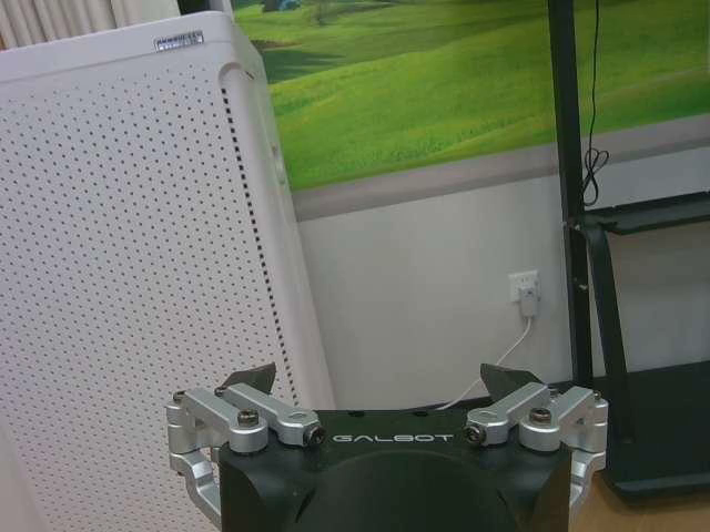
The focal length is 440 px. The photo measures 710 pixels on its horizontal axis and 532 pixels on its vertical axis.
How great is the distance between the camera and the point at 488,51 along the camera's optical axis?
111.7cm

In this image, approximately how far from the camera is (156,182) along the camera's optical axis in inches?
26.38

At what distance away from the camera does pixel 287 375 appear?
75.5 centimetres

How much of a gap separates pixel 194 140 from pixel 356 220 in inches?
24.55

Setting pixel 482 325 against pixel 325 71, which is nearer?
pixel 325 71

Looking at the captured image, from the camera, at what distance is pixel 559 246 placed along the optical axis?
1240mm

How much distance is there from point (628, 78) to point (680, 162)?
275mm

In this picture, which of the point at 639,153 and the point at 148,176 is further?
the point at 639,153

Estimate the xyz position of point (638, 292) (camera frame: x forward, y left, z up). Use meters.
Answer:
(1.269, -0.827, -0.059)

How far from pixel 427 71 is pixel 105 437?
109.2 cm

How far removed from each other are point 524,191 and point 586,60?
35.9 cm

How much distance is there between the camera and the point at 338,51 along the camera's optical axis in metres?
1.121

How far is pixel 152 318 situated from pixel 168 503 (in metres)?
0.369

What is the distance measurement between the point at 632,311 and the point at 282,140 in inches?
44.32

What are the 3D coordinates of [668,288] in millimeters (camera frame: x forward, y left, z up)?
(1266, -914, -49)

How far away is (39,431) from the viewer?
0.778 m

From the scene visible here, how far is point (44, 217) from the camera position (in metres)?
0.683

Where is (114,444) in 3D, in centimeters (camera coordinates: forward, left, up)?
(78.3, 43.3, -31.2)

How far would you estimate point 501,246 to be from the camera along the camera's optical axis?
4.076ft

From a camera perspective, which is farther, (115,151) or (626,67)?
(626,67)

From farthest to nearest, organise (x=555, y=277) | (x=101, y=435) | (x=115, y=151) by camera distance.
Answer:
(x=555, y=277)
(x=101, y=435)
(x=115, y=151)

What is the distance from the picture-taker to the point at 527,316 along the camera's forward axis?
1262mm

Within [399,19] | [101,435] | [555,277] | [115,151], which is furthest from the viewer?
[555,277]
